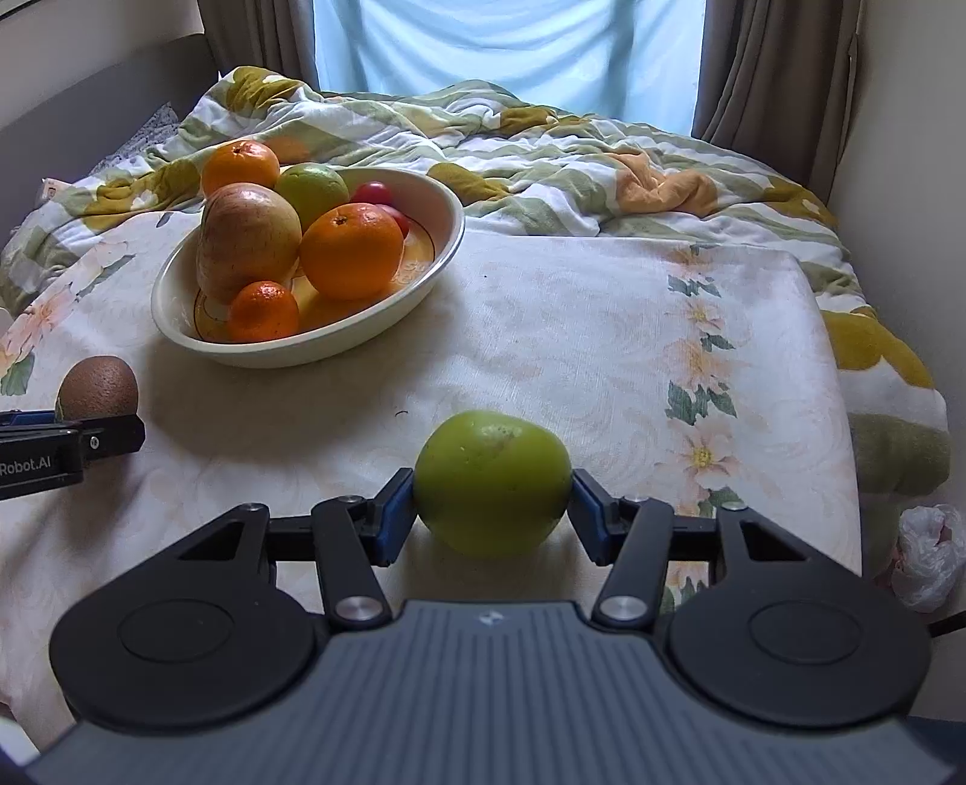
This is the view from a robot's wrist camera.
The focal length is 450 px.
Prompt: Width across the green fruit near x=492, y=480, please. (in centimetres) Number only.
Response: 4.4

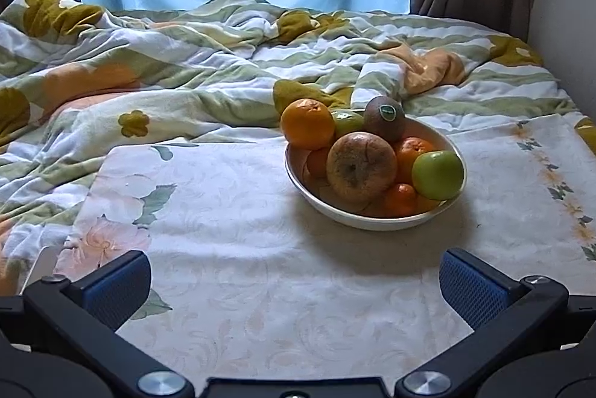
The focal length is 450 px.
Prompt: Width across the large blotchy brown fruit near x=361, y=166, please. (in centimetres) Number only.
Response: 7.4

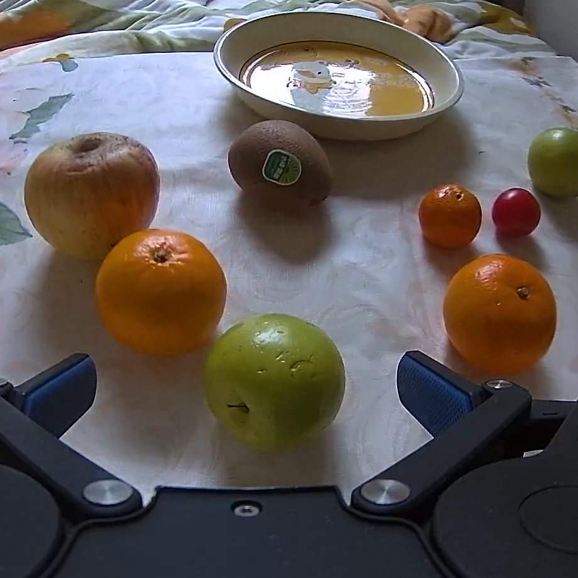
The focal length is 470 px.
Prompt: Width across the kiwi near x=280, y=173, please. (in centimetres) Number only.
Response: 5.7

